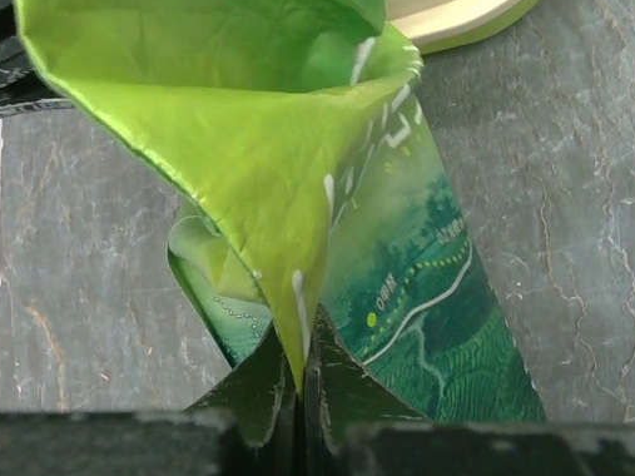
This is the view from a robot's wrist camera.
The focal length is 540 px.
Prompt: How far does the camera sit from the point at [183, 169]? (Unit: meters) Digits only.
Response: 0.091

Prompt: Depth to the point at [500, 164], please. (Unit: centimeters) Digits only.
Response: 30.2

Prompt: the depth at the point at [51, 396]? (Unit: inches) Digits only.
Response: 20.1

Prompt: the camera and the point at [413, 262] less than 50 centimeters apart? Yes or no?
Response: yes

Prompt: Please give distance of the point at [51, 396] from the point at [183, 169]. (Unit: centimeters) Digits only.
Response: 50.7

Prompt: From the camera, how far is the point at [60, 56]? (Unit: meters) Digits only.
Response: 0.089

